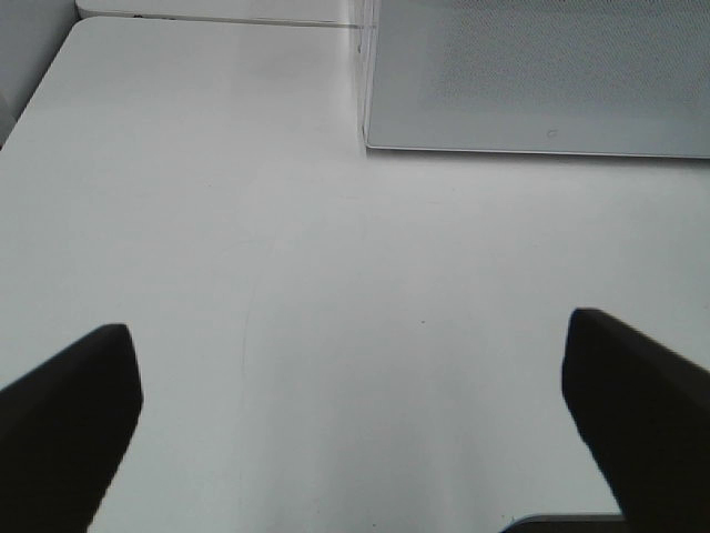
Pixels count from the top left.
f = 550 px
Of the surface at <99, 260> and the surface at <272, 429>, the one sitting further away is the surface at <99, 260>.
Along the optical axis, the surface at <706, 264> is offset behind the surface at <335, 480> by 13.2 cm.
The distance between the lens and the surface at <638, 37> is 45.3 cm.
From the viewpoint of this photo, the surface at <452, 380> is 39.2 cm away.
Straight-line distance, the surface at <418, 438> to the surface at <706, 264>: 30.4 cm.
